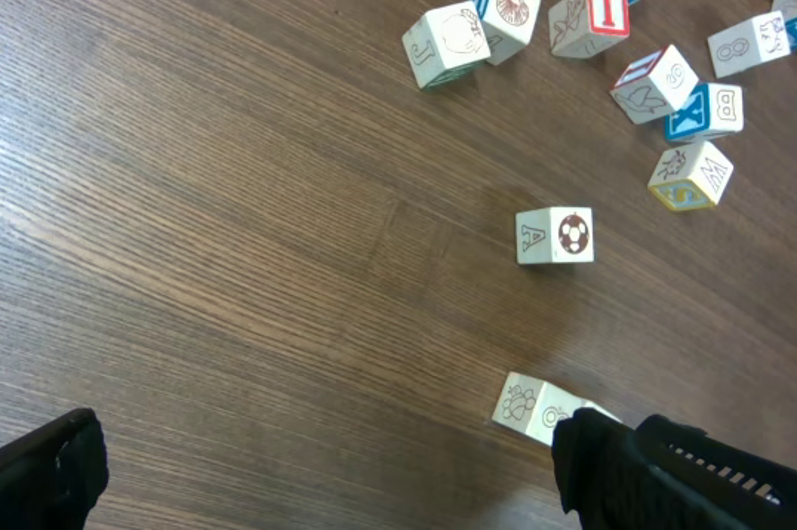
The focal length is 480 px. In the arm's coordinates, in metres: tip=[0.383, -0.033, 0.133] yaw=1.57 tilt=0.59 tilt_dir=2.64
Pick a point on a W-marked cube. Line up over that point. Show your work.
W-marked cube: pixel (694, 169)
Where the gripper would land: (241, 349)
Error right in the picture ≈ 0.270 m
Error up in the picture ≈ 0.106 m
Picture right, in the arm's axes = (cos(yaw), sin(yaw)) = (cos(1.57), sin(1.57)) = (0.001, 1.000)
Picture up, in the arm's axes = (-sin(yaw), cos(yaw)) = (-1.000, 0.001)
Move = error right · picture right + error up · picture up = 0.270 · (0.001, 1.000) + 0.106 · (-1.000, 0.001) = (-0.106, 0.270) m
Target = tip + move = (0.383, -0.033) + (-0.106, 0.270) = (0.277, 0.237) m
Length of the move = √((-0.106)² + 0.270²) = 0.290 m
Lined up already (within 0.02 m)? 0.290 ≥ 0.02, so no
